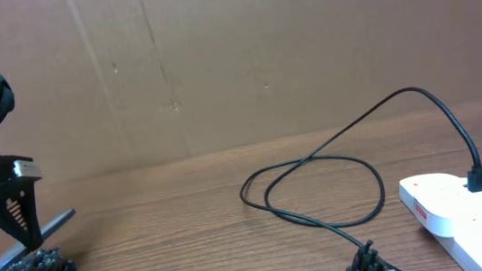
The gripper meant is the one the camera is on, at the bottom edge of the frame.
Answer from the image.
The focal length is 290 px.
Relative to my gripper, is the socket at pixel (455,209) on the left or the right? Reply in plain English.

Confirmed: right.

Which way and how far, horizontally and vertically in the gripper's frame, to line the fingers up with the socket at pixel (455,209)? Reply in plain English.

Shift 0.216 meters right and 0.076 meters down.

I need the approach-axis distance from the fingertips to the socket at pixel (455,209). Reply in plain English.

Roughly 0.143 meters ahead of the tips.

